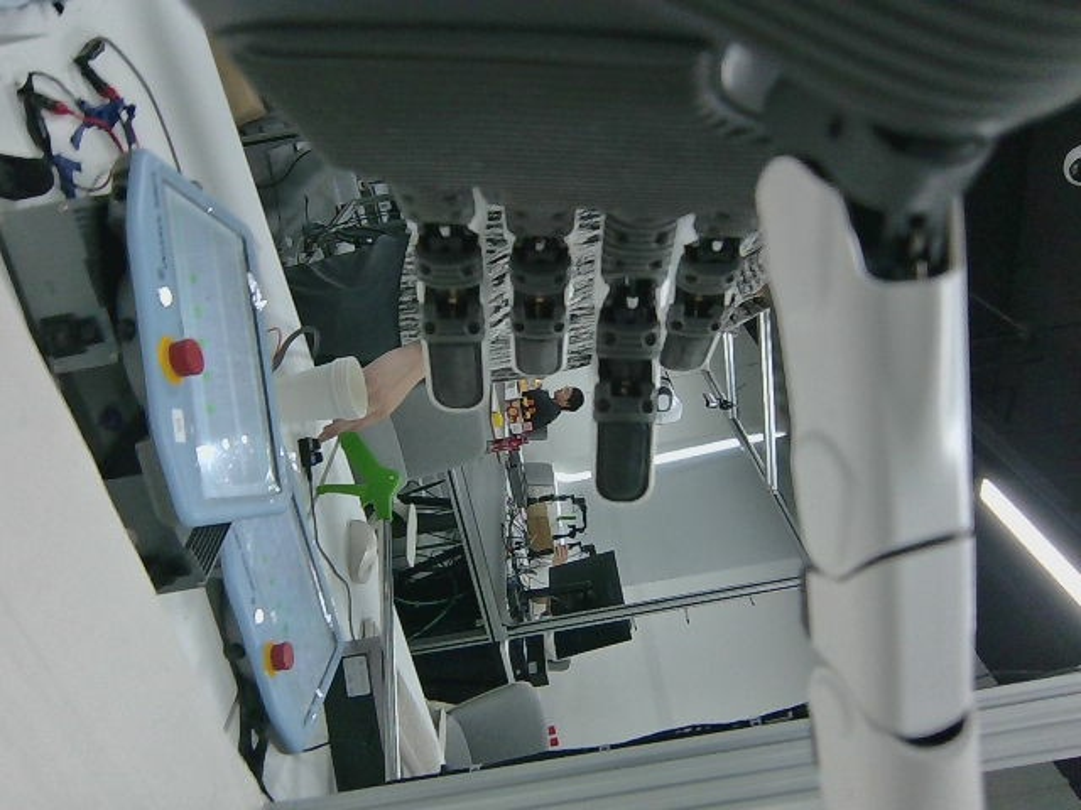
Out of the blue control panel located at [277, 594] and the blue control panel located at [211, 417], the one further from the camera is the blue control panel located at [277, 594].
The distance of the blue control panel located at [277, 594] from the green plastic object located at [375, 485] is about 315 mm.
